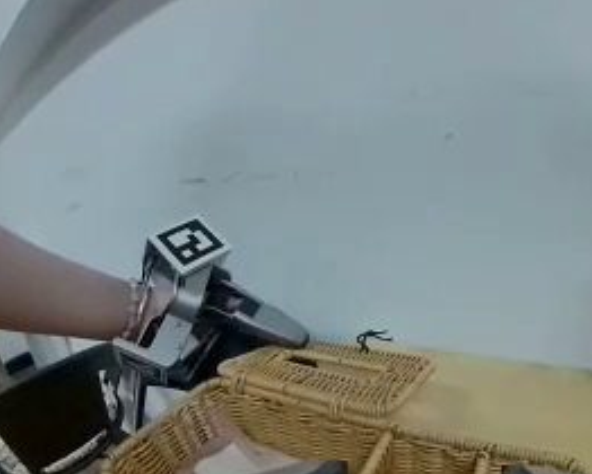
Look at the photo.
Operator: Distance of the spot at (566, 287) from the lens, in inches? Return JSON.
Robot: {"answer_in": 11.8}
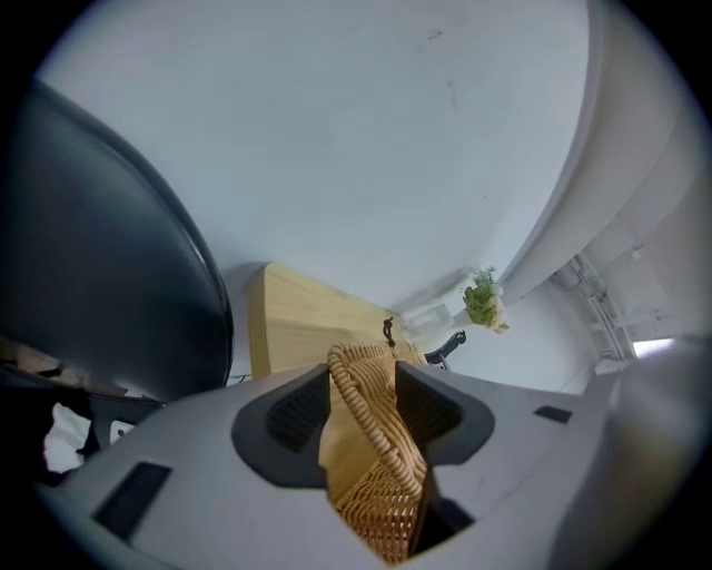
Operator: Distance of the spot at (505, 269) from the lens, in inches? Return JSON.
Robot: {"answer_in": 29.1}
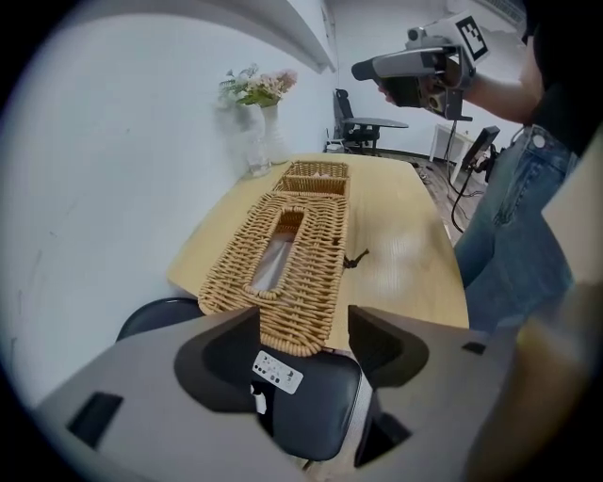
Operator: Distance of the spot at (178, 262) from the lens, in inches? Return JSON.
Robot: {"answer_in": 10.5}
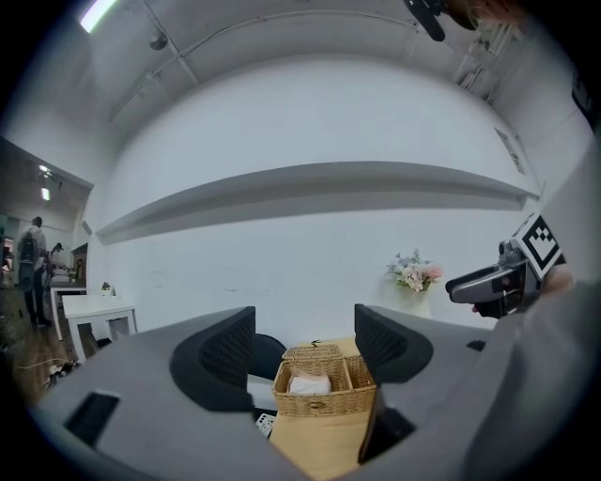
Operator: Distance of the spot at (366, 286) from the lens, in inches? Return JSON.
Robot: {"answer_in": 22.8}
